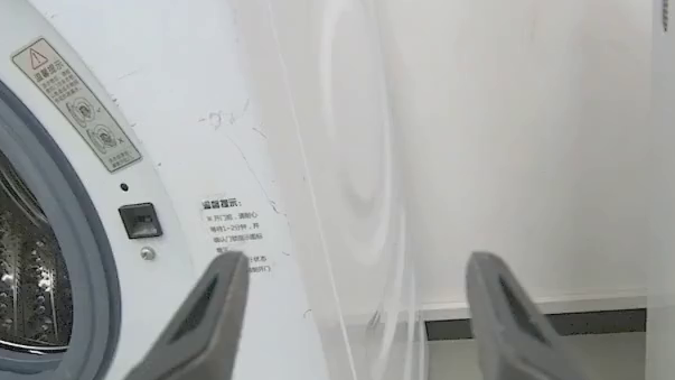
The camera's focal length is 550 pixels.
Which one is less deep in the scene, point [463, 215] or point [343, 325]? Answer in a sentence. When point [463, 215] and point [343, 325] are compared by distance to the camera, the closer is point [343, 325].
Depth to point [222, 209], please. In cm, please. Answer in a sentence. The distance between the lens and point [222, 209] is 30.3 centimetres.
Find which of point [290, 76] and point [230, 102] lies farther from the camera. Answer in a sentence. Of point [290, 76] and point [230, 102], the one sitting further away is point [290, 76].
